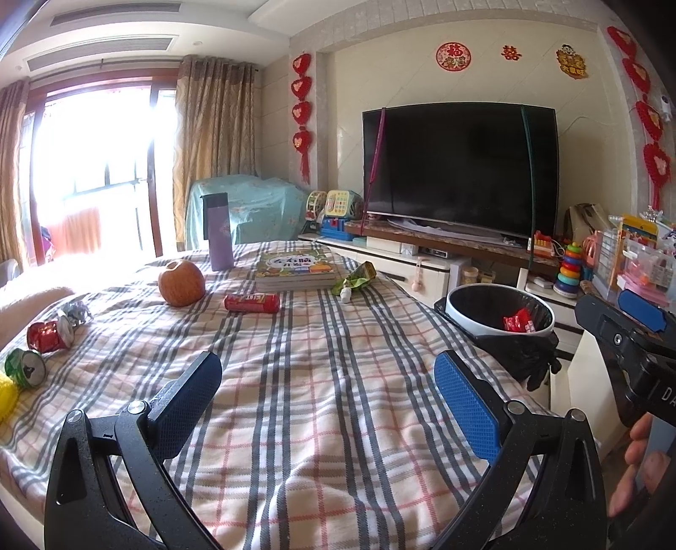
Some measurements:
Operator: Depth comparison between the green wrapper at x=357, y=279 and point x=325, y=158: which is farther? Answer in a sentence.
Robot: Checking the green wrapper at x=357, y=279 against point x=325, y=158, the farther from the camera turns out to be point x=325, y=158.
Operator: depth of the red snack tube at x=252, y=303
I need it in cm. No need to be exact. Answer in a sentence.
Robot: Measured from the camera, the red snack tube at x=252, y=303 is 40 cm away.
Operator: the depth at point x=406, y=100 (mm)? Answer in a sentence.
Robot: The distance from the camera to point x=406, y=100 is 1418 mm.
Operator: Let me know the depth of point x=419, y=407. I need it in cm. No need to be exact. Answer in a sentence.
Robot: In camera coordinates, point x=419, y=407 has a depth of 22 cm.
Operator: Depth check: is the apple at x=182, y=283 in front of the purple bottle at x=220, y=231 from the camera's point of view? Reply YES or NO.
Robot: YES
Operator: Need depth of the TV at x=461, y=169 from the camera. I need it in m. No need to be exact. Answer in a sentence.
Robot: Looking through the camera, the TV at x=461, y=169 is about 1.19 m away.
